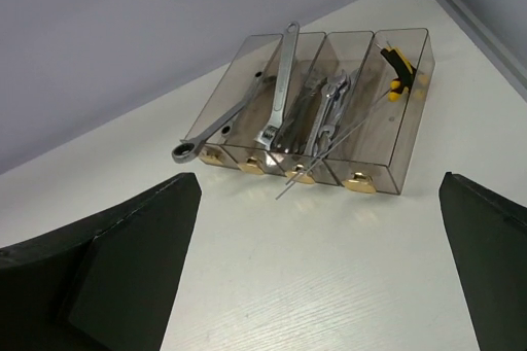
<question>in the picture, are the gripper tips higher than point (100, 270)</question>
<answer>Yes.</answer>
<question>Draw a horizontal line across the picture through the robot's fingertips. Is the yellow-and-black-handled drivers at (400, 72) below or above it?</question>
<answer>The yellow-and-black-handled drivers at (400, 72) appears above the robot's fingertips in the picture.</answer>
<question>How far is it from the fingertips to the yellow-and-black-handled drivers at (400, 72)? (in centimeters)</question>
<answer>It measures 41.1 cm.</answer>
